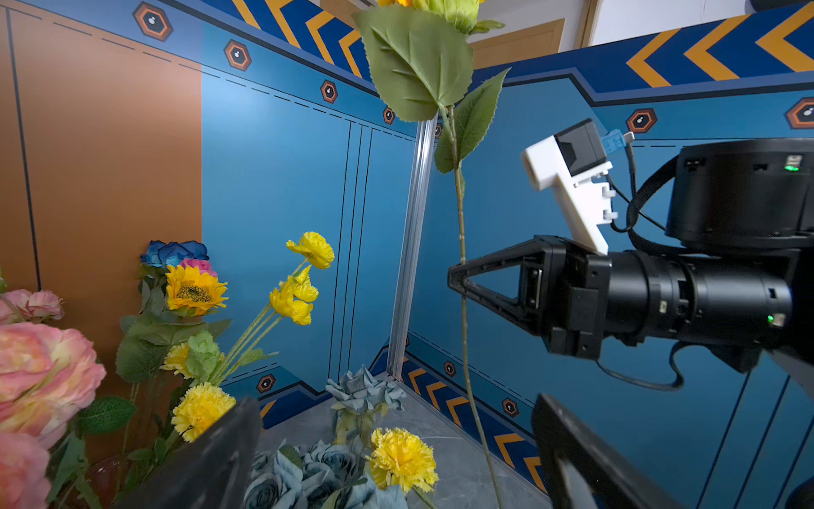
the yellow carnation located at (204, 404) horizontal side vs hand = left
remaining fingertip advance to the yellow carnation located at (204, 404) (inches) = 6.0
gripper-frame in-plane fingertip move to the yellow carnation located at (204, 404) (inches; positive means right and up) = -8.6, -8.0
